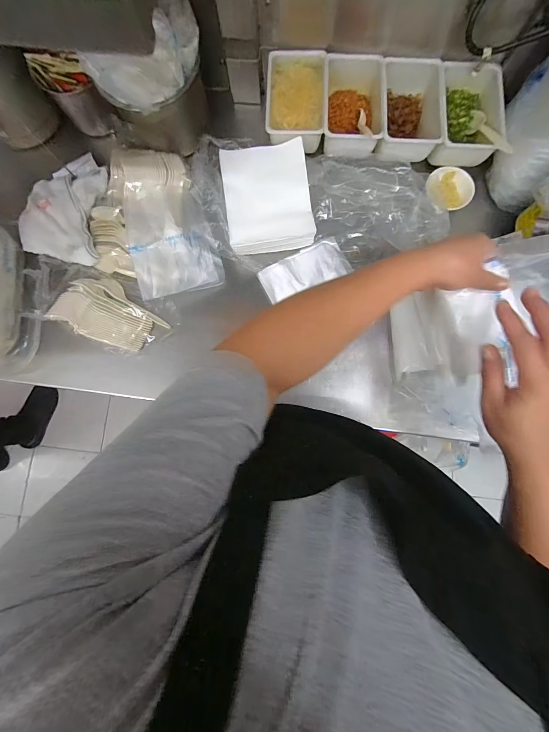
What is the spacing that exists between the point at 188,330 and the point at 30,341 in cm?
25.7

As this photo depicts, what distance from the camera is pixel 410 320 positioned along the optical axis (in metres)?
0.45

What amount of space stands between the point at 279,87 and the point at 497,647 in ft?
2.18

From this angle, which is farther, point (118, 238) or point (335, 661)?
point (118, 238)

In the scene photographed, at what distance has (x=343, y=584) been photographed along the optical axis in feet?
0.50

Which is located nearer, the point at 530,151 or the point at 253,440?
the point at 253,440

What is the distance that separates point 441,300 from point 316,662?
14.81 inches

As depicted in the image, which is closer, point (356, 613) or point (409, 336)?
point (356, 613)

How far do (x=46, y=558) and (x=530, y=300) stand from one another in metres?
0.40

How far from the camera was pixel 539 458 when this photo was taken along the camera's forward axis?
27.5cm

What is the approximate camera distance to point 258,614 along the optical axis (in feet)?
0.41

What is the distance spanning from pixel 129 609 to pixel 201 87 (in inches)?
25.51

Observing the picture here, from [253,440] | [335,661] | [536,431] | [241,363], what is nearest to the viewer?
[335,661]

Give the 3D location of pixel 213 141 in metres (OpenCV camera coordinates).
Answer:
(-0.100, -0.367, 0.491)

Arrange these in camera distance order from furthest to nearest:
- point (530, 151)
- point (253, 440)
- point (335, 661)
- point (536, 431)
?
point (530, 151) > point (536, 431) > point (253, 440) > point (335, 661)

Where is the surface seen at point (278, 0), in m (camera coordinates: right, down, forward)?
(0.006, -0.511, 0.419)

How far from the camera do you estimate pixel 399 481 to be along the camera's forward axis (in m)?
0.29

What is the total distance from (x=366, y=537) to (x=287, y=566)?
0.195 ft

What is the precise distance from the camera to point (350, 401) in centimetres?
46.5

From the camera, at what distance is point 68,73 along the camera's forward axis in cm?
44.0

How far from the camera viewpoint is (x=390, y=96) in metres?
0.48

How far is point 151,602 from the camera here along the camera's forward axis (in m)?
0.12

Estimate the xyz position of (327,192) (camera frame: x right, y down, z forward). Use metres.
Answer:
(0.086, -0.284, 0.490)
